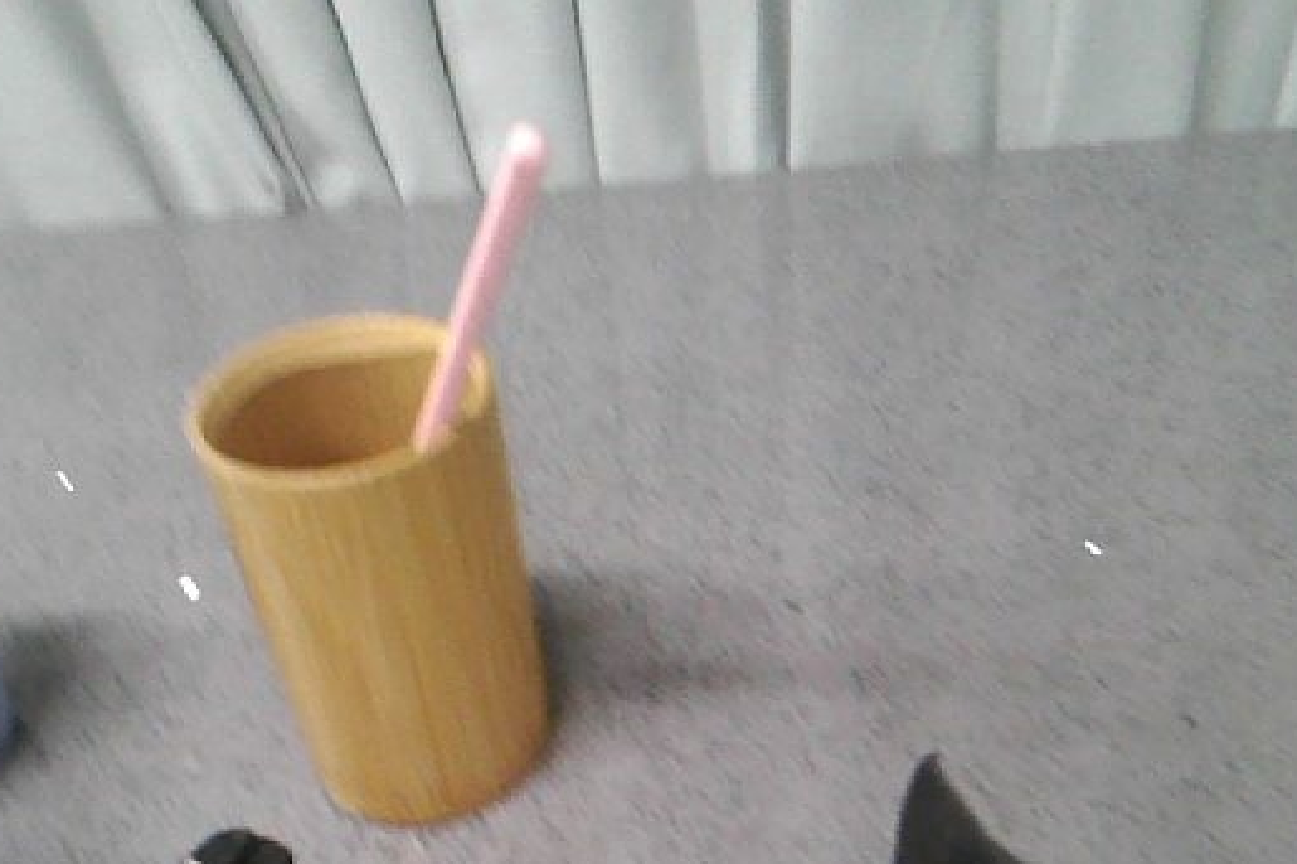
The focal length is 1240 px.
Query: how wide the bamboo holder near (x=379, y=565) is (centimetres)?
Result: Looks like 7.5 cm.
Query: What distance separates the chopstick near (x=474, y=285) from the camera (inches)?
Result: Around 10.9 in.
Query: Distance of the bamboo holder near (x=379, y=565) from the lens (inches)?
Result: The camera is 12.5 in from the bamboo holder near (x=379, y=565).
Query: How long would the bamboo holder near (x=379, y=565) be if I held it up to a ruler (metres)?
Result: About 0.152 m.
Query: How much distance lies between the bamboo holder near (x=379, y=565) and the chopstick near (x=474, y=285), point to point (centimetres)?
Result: Best guess: 7.9 cm.
